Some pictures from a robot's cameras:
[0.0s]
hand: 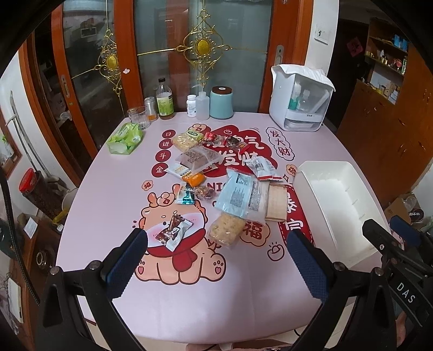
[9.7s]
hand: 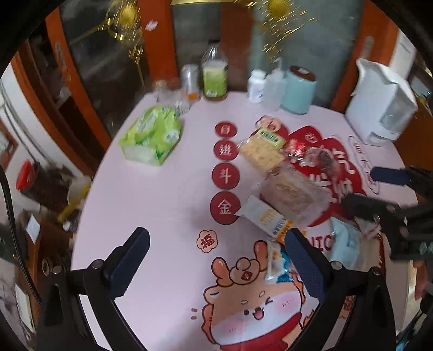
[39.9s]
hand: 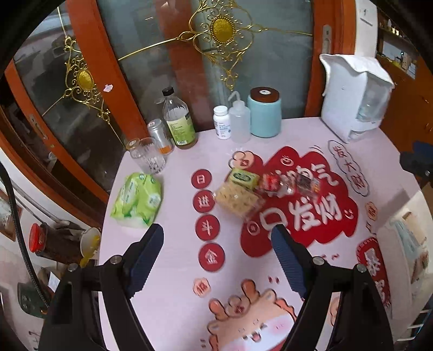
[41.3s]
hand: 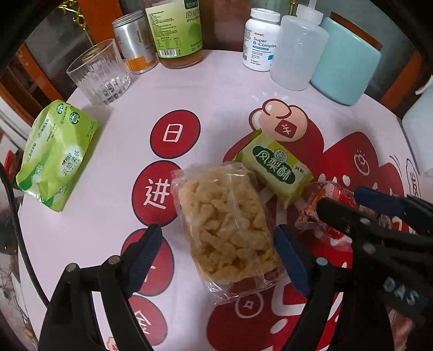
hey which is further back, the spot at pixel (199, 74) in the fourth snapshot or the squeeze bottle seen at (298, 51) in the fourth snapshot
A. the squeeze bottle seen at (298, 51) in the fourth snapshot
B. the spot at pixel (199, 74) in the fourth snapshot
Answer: B
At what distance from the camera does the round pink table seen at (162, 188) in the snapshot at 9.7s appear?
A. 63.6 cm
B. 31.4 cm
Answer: B
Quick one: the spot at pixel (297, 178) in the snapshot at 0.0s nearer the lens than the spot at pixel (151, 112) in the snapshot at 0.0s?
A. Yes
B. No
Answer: A
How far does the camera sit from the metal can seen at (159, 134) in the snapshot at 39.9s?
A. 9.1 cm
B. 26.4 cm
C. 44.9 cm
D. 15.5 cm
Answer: C
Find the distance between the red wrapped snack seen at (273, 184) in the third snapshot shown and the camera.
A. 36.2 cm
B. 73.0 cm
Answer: A
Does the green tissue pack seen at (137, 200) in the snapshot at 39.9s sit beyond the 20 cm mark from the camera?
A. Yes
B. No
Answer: A
